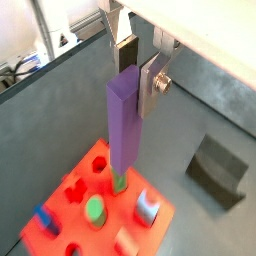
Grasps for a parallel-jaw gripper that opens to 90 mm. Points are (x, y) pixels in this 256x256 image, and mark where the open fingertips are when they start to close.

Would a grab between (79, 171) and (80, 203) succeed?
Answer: Yes

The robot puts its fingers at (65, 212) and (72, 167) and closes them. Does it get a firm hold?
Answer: Yes

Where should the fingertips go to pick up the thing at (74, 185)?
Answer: [[61, 200], [86, 177]]

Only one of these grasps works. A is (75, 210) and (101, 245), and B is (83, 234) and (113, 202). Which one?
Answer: B

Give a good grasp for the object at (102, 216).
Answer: [[84, 223], [108, 204]]

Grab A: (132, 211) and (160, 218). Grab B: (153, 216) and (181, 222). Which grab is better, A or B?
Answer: A

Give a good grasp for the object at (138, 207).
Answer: [[139, 222], [152, 199]]

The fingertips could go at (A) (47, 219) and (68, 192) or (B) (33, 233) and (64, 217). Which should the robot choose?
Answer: B

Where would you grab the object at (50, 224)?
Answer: [[39, 232], [57, 211]]

